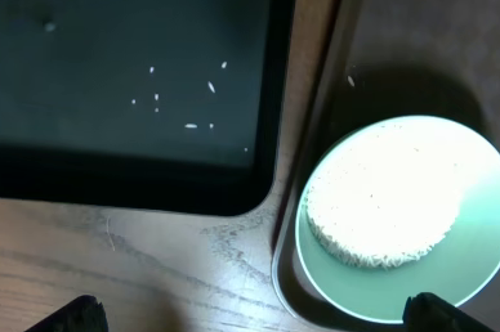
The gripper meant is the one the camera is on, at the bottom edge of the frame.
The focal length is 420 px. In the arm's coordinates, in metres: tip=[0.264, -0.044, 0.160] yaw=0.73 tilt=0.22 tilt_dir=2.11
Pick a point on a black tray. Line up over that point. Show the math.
Black tray: at (7, 34)
Where the gripper would land: (239, 159)
Error right in the image ≈ -0.130 m
Error up in the image ≈ 0.072 m
Image right, in the arm's axes = (cos(yaw), sin(yaw)) = (cos(0.73), sin(0.73)) = (0.745, 0.667)
Image up, in the arm's axes = (-sin(yaw), cos(yaw)) = (-0.667, 0.745)
Move = error right × image right + error up × image up = -0.130 × (0.745, 0.667) + 0.072 × (-0.667, 0.745) = (-0.145, -0.033) m
Target = tip + move = (0.264, -0.044) + (-0.145, -0.033) = (0.119, -0.077) m
Distance to move = √((-0.145)² + (-0.033)²) = 0.149 m
Lined up before moving (within 0.02 m)? 0.149 ≥ 0.02, so no
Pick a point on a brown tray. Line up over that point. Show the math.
Brown tray: at (473, 54)
Where the gripper would land: (239, 159)
Error right in the image ≈ 0.136 m
Error up in the image ≈ 0.063 m
Image right, in the arm's axes = (cos(yaw), sin(yaw)) = (cos(0.73), sin(0.73)) = (0.745, 0.667)
Image up, in the arm's axes = (-sin(yaw), cos(yaw)) = (-0.667, 0.745)
Move = error right × image right + error up × image up = 0.136 × (0.745, 0.667) + 0.063 × (-0.667, 0.745) = (0.059, 0.138) m
Target = tip + move = (0.264, -0.044) + (0.059, 0.138) = (0.323, 0.094) m
Distance to move = √(0.059² + 0.138²) = 0.150 m
Lined up before moving (within 0.02 m)? 0.150 ≥ 0.02, so no
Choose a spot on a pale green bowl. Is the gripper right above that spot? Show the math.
Pale green bowl: at (459, 267)
Where the gripper would land: (239, 159)
Error right in the image ≈ 0.134 m
Error up in the image ≈ -0.063 m
Image right, in the arm's axes = (cos(yaw), sin(yaw)) = (cos(0.73), sin(0.73)) = (0.745, 0.667)
Image up, in the arm's axes = (-sin(yaw), cos(yaw)) = (-0.667, 0.745)
Move = error right × image right + error up × image up = 0.134 × (0.745, 0.667) + (-0.063) × (-0.667, 0.745) = (0.142, 0.042) m
Target = tip + move = (0.264, -0.044) + (0.142, 0.042) = (0.406, -0.002) m
Distance to move = √(0.142² + 0.042²) = 0.148 m
Lined up (within 0.02 m)? 0.148 ≥ 0.02, so no
